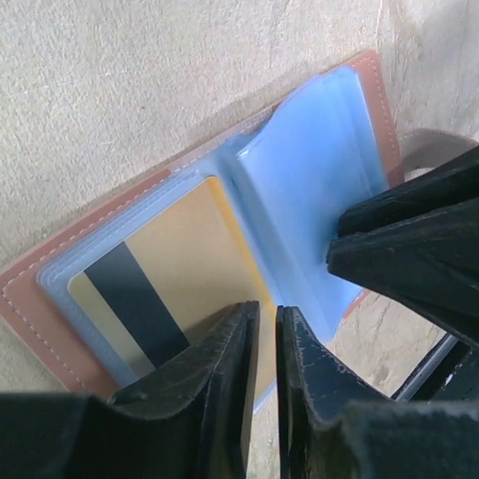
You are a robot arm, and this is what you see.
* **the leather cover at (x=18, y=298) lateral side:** Left
